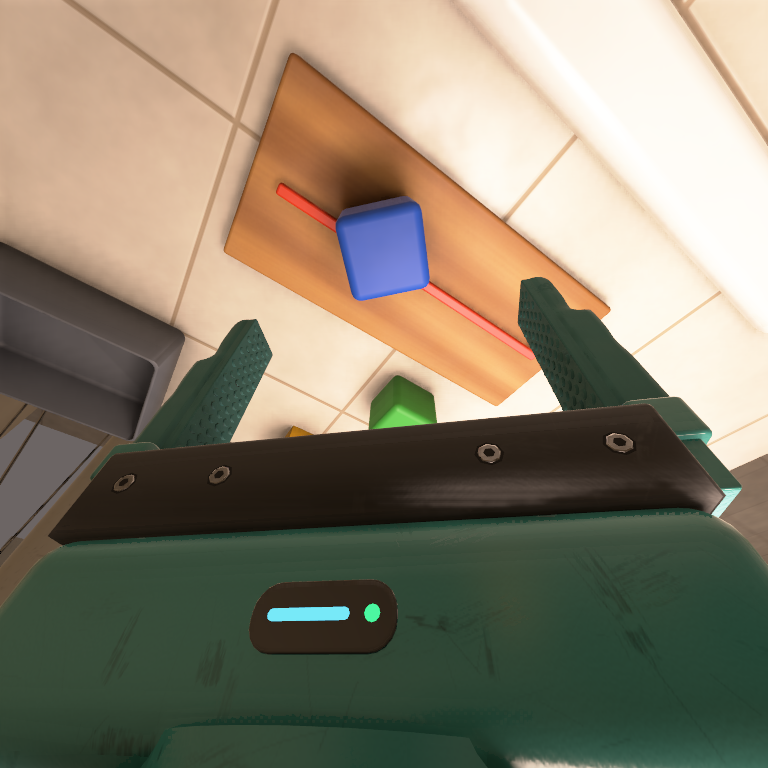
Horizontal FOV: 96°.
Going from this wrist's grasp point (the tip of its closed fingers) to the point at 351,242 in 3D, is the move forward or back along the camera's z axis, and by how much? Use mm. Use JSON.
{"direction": "forward", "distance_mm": 46}

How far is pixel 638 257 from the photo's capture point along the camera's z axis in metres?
0.262

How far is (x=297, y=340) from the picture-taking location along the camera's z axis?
319 mm

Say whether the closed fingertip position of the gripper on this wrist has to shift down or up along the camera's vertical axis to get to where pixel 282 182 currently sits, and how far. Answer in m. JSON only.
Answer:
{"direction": "up", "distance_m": 0.105}

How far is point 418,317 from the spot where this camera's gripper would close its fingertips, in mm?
142

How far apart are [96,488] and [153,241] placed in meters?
0.265

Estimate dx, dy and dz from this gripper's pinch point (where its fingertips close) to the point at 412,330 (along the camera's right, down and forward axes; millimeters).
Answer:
(24, -18, 144)

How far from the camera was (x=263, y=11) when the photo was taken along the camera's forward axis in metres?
0.187

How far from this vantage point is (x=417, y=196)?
0.230 meters

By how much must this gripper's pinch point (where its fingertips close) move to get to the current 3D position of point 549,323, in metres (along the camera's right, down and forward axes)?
(0.052, 0.008, -0.040)

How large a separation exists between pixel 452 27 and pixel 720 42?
0.146 meters

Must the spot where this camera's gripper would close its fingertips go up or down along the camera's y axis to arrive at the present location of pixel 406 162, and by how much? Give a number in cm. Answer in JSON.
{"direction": "up", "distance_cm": 11.2}

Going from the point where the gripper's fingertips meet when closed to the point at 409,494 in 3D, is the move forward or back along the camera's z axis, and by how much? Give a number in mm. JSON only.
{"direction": "back", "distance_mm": 94}

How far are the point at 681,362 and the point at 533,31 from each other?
29.3 centimetres

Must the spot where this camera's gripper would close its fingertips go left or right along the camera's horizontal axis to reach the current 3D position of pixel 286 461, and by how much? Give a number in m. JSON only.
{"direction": "left", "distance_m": 0.019}

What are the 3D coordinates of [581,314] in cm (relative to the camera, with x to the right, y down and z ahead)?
(6.2, -2.2, 10.9)

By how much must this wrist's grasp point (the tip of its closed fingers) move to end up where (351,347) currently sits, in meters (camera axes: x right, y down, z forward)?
(-0.031, -0.006, 0.171)

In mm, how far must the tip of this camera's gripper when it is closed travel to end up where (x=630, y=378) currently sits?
93

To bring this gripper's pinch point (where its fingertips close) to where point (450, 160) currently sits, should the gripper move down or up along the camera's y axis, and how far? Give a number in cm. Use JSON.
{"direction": "up", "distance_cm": 11.9}

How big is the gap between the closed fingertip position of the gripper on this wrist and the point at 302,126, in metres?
0.149
